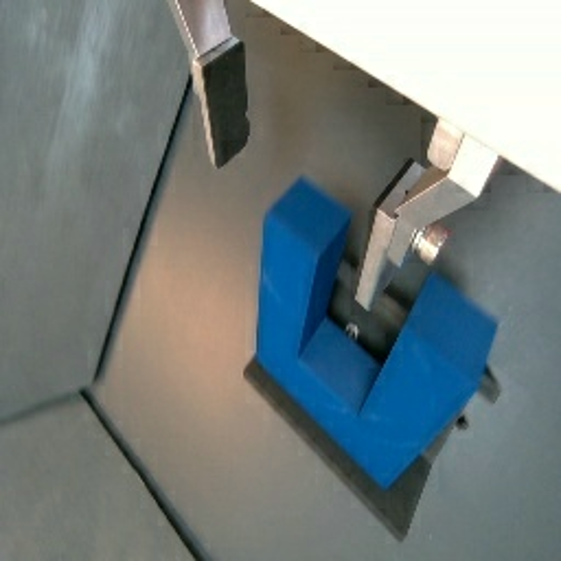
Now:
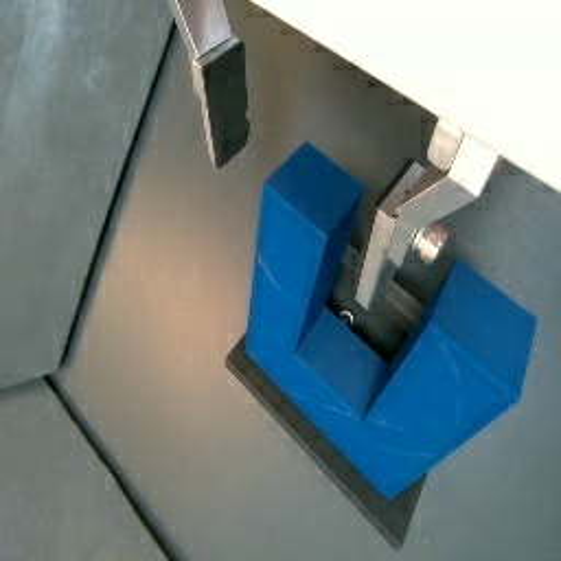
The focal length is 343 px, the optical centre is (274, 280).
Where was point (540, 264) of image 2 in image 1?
[525, 271]
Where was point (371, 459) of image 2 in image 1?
[371, 454]
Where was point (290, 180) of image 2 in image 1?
[286, 209]
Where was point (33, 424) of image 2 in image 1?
[72, 433]
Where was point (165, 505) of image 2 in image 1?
[189, 507]
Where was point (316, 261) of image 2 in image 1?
[310, 277]
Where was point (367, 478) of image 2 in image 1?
[369, 474]
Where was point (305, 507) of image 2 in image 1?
[317, 506]
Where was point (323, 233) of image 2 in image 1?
[314, 253]
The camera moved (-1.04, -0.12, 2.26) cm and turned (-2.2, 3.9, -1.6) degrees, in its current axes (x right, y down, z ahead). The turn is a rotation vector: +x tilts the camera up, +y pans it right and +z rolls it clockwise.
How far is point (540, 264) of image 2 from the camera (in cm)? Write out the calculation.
Match in image 1: (525, 271)
Lens distortion: small
Corrected for the turn = (525, 271) rotated by (2.2, -3.9, 1.6) degrees = (491, 265)
Disparity in x = 491 - 540 = -49 px
Pixels from centre = 491 - 274 = 217 px
Depth = (focal length * move right - pixels from centre * move ahead) / disparity = (343 * (-1.04) - 217 * 2.26) / (-49) = (-356.72 - 490.42) / (-49) = -847.14 / (-49) = 17.3 cm
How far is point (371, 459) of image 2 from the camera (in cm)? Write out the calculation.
Match in image 1: (371, 454)
Lens distortion: small, but non-square pixels can throw off triangulation
Estimated depth ≈ 17.2 cm
